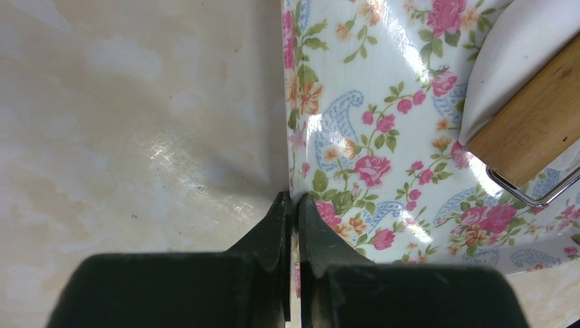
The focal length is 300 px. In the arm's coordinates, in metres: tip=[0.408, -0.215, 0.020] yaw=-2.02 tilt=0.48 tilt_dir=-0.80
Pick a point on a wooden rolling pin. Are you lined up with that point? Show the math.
Wooden rolling pin: at (532, 130)
Spot straight below the gripper: (294, 201)
Offset right in the picture: about 0.100 m
Offset up in the picture: about 0.041 m
Picture right, in the arm's axes = (cos(yaw), sin(yaw)) = (cos(-2.02), sin(-2.02)) = (-0.434, -0.901)
Picture up, in the arm's axes = (-sin(yaw), cos(yaw)) = (0.901, -0.434)
Move = offset right * picture right + offset up * picture up = 0.100 * (-0.434, -0.901) + 0.041 * (0.901, -0.434) = (-0.006, -0.108) m
Goal = tip + move = (0.408, -0.215) + (-0.006, -0.108) = (0.402, -0.323) m
Distance to move = sqrt((-0.006)^2 + (-0.108)^2) = 0.108 m
Lined up (within 0.02 m)? 0.108 >= 0.02, so no
